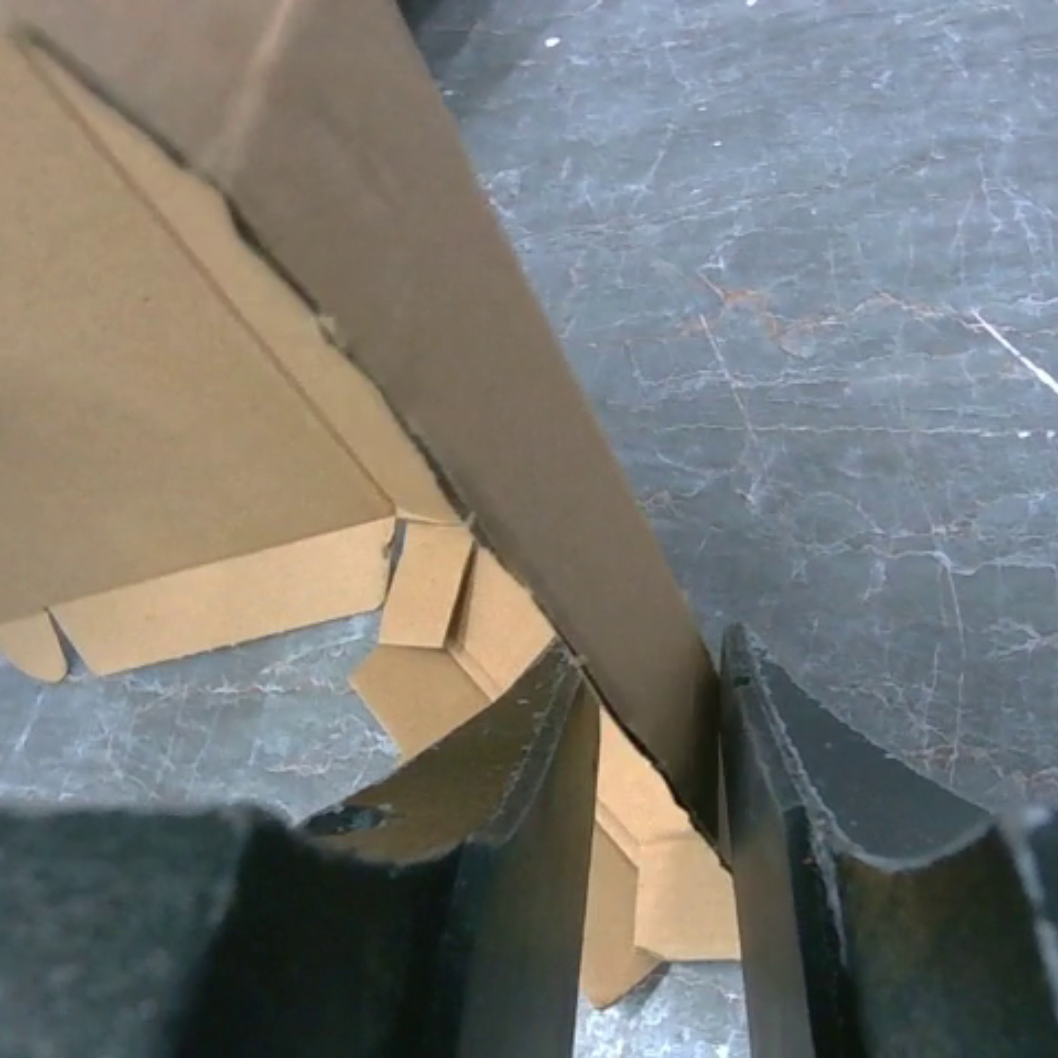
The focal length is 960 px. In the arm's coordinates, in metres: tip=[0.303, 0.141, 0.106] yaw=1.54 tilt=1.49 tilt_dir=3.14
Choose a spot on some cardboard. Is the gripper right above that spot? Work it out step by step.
Cardboard: pixel (435, 549)
Where the gripper would land: (657, 638)
Offset right in the image ~ -0.096 m
Offset up in the image ~ 0.088 m
Image right, in the arm's axes = (cos(yaw), sin(yaw)) = (cos(1.54), sin(1.54)) = (0.031, 1.000)
Image up, in the arm's axes = (-sin(yaw), cos(yaw)) = (-1.000, 0.031)
Move = offset right * image right + offset up * image up = -0.096 * (0.031, 1.000) + 0.088 * (-1.000, 0.031) = (-0.091, -0.093) m
Goal = tip + move = (0.303, 0.141) + (-0.091, -0.093) = (0.212, 0.048) m
Length of the move = sqrt((-0.091)**2 + (-0.093)**2) = 0.130 m
Lined up (within 0.02 m)? 0.130 >= 0.02, so no
